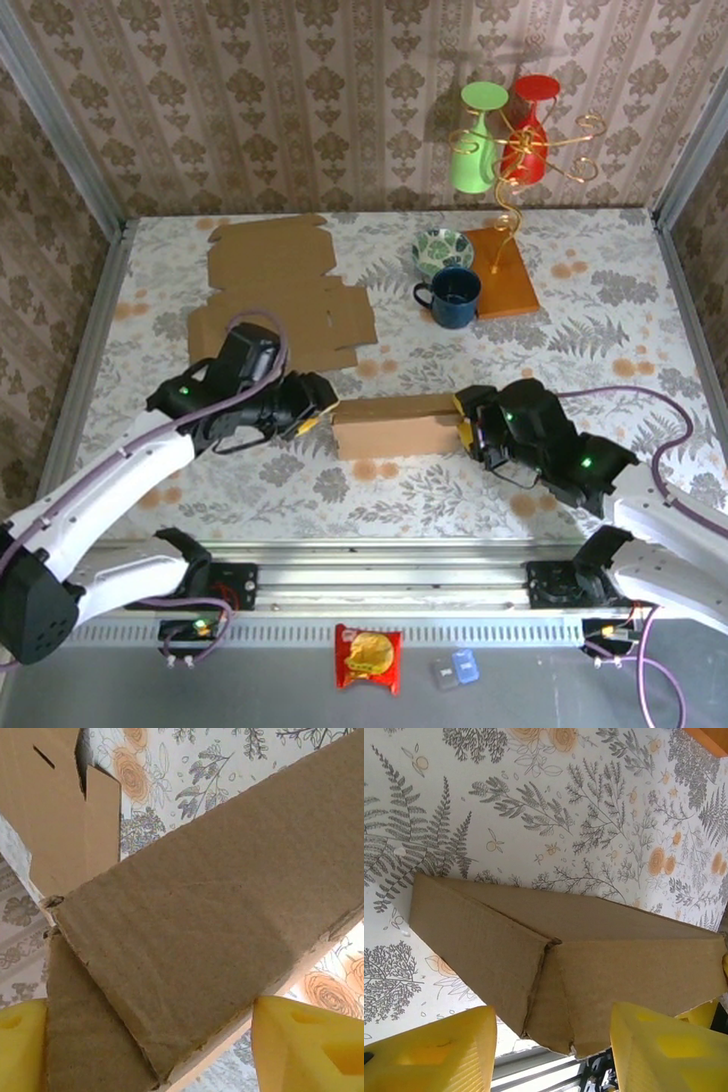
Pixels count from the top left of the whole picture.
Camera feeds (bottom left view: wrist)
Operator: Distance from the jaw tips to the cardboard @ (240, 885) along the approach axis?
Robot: 1.7 centimeters
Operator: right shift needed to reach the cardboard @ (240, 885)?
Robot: yes
